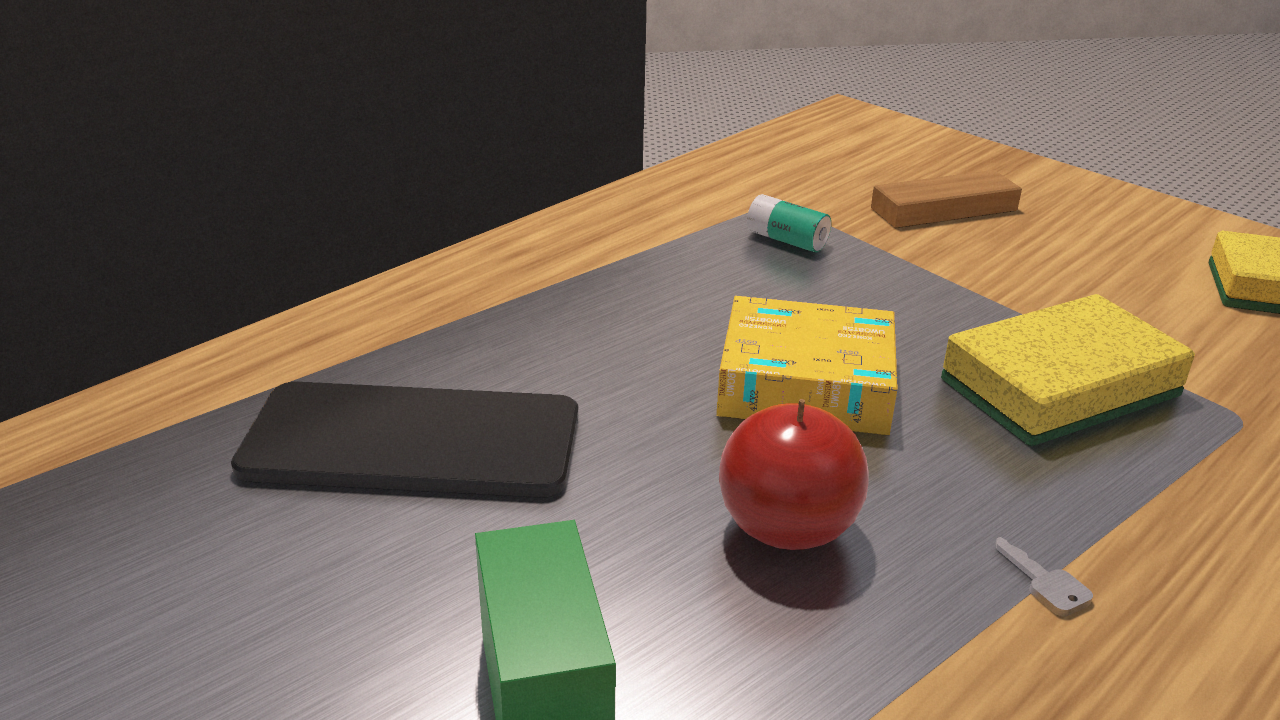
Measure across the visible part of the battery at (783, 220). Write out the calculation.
Real size ≈ 5.6 cm
Opposite edges: (749, 209), (828, 235)
Apparent size = √((828 − 749)² + (235 − 209)²) = 83 px
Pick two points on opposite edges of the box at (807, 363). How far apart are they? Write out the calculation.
Real size ≈ 8.8 cm
Opposite edges: (723, 354), (896, 374)
Apparent size = √((896 − 723)² + (374 − 354)²) = 174 px
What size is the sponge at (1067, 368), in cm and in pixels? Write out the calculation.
Real size ≈ 11.7 cm
Opposite edges: (966, 397), (1174, 339)
Apparent size = √((1174 − 966)² + (397 − 339)²) = 216 px
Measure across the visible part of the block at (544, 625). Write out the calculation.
Real size ≈ 4.2 cm
Opposite edges: (482, 634), (602, 618)
Apparent size = √((602 − 482)² + (634 − 618)²) = 121 px
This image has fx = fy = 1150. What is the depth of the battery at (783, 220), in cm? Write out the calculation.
Depth = focal length × real size ÷ apparent size = 1150 × 5.6 ÷ 83 = 77.6 cm
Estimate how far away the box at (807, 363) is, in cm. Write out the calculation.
Depth = focal length × real size ÷ apparent size = 1150 × 8.8 ÷ 174 = 58.2 cm
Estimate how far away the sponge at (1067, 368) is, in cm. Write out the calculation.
Depth = focal length × real size ÷ apparent size = 1150 × 11.7 ÷ 216 = 62.3 cm
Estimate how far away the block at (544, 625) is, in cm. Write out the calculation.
Depth = focal length × real size ÷ apparent size = 1150 × 4.2 ÷ 121 = 39.9 cm
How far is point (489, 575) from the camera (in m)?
0.410
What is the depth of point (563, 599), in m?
0.401
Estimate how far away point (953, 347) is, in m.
0.610
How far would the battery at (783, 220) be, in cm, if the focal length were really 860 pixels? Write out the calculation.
Depth = focal length × real size ÷ apparent size = 860 × 5.6 ÷ 83 = 58.0 cm
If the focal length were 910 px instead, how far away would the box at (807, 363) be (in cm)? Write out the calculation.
Depth = focal length × real size ÷ apparent size = 910 × 8.8 ÷ 174 = 46.0 cm
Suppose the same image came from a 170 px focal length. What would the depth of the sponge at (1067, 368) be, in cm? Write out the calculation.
Depth = focal length × real size ÷ apparent size = 170 × 11.7 ÷ 216 = 9.2 cm
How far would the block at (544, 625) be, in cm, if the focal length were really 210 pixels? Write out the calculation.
Depth = focal length × real size ÷ apparent size = 210 × 4.2 ÷ 121 = 7.3 cm
